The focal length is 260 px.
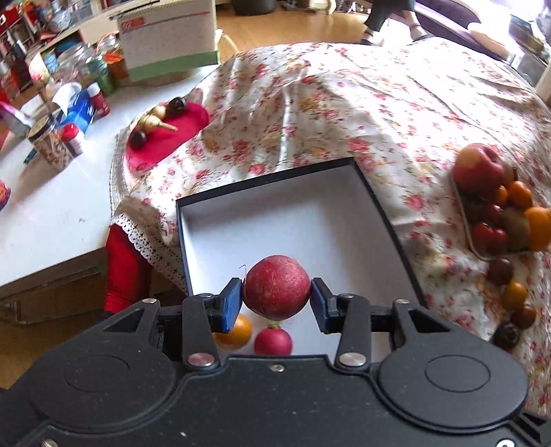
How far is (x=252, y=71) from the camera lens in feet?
1.57

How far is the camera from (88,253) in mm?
358

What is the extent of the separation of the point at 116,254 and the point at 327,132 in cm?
36.8

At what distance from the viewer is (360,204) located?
292mm

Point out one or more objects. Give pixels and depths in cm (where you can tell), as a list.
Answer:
- floral cloth (344,113): 34.8 cm
- bare white counter (48,206)
- dull red round fruit (277,291): 12.8 cm
- shallow white box (296,213): 29.5 cm

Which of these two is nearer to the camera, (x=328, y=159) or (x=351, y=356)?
(x=351, y=356)

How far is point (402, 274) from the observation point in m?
0.24

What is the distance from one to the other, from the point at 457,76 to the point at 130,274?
0.85m

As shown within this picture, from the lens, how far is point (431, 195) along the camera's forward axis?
27.7cm

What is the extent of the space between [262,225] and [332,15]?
2.39 meters

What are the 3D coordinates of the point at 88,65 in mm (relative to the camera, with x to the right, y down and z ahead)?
(-528, -441, 462)

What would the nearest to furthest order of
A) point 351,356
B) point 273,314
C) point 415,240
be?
point 351,356
point 273,314
point 415,240

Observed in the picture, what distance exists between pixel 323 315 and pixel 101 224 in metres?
0.44

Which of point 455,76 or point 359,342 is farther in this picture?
point 455,76

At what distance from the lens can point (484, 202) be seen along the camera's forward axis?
25.1 cm

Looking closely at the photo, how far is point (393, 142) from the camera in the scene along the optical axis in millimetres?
315

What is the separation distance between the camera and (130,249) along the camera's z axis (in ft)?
1.16

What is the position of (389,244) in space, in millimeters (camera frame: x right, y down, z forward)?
(119, 22, 259)
